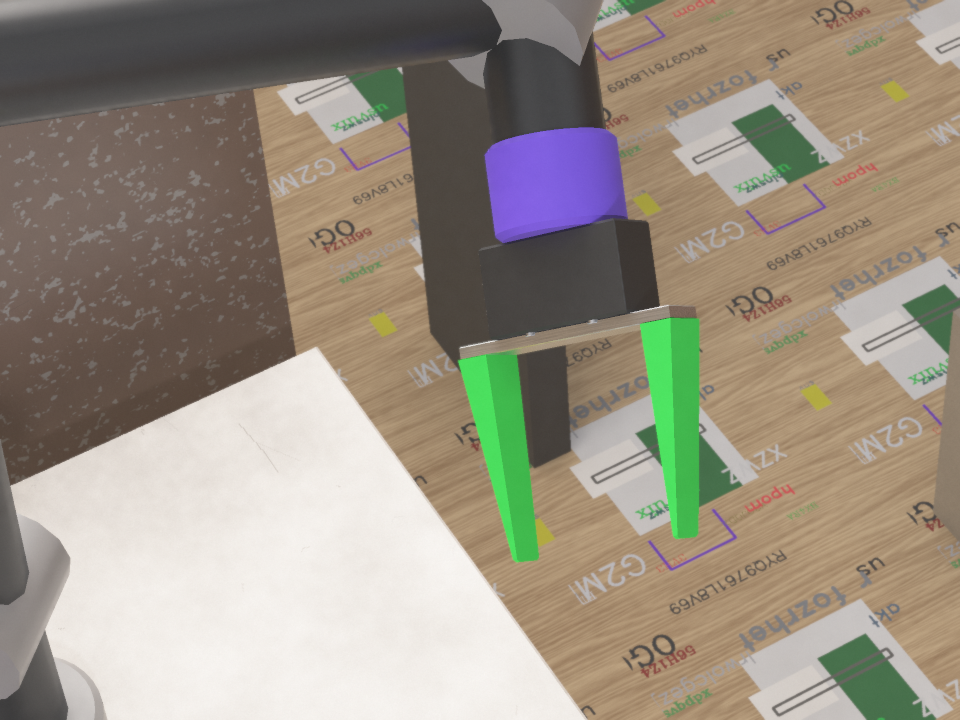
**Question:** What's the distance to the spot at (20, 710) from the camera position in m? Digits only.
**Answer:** 1.5

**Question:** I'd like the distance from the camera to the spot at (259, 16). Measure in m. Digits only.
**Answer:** 1.2

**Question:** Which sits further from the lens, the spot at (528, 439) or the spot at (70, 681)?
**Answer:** spot at (528, 439)

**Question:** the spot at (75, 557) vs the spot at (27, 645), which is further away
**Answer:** spot at (75, 557)

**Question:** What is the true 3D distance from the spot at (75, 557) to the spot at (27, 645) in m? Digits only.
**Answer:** 0.2

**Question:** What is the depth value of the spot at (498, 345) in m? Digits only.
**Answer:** 1.3

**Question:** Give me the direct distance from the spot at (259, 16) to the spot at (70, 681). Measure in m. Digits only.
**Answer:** 0.5

